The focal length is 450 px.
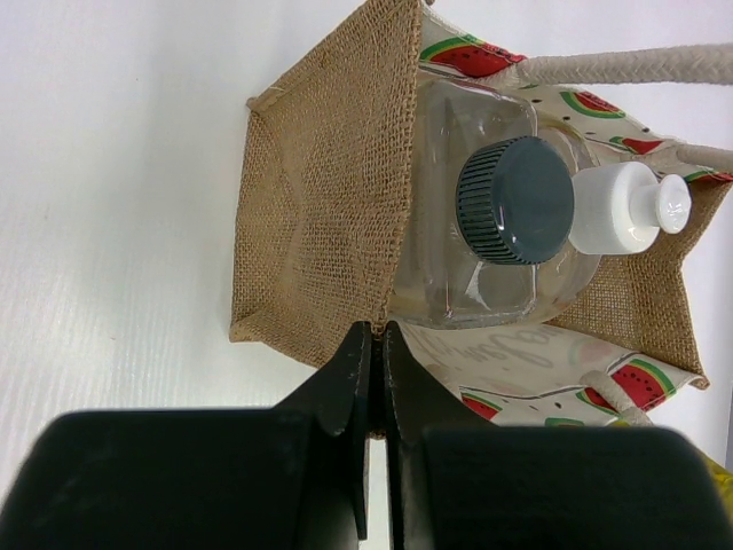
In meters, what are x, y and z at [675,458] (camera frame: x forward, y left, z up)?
(0.031, -0.021, -0.013)

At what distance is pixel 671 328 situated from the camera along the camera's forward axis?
23.2 cm

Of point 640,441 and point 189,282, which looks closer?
point 640,441

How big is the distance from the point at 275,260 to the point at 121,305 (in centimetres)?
8.5

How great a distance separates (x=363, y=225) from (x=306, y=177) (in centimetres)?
5.8

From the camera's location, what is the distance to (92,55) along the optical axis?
0.714 feet

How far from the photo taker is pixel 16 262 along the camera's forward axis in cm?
20.5

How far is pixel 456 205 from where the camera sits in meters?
0.126

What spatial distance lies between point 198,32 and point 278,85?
0.074m

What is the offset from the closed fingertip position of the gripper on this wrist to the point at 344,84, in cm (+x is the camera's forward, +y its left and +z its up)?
(1.2, 1.1, 8.9)

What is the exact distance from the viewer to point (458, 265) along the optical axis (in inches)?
5.09

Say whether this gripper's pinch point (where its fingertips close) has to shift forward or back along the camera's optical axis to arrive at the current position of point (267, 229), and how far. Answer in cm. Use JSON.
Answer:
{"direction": "forward", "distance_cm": 7.7}

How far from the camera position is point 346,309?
0.150 m

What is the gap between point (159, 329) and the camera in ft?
0.778

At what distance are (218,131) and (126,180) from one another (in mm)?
55

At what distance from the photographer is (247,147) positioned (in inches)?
9.97

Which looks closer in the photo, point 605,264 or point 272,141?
point 272,141

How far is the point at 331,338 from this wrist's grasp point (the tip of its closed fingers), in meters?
0.020

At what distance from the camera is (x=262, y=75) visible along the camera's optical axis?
261 mm

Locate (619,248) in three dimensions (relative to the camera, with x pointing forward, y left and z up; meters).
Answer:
(0.145, -0.080, 0.009)

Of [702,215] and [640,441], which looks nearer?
[640,441]

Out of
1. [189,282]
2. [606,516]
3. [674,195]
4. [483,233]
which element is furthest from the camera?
[189,282]

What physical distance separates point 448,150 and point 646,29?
475mm

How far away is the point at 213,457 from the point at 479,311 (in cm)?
11.2

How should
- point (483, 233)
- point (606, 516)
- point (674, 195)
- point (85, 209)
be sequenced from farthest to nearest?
point (85, 209) → point (674, 195) → point (483, 233) → point (606, 516)

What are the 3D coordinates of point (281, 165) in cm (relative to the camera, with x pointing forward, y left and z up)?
(21.7, 4.4, 5.4)

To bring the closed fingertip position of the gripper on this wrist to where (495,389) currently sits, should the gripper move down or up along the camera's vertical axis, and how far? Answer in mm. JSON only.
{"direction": "down", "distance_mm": 33}
